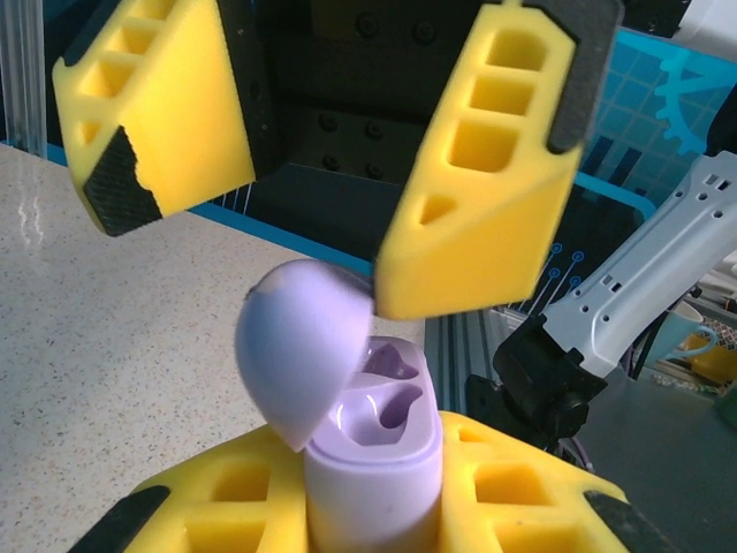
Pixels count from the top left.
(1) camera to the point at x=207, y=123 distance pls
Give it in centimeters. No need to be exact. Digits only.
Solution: 12
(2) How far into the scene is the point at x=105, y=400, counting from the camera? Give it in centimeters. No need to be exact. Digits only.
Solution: 37
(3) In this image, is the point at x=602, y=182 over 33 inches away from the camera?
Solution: nope
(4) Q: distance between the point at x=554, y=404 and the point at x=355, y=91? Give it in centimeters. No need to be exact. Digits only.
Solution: 34
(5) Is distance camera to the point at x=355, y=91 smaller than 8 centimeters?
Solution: nope
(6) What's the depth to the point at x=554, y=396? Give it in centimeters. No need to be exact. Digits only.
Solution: 38
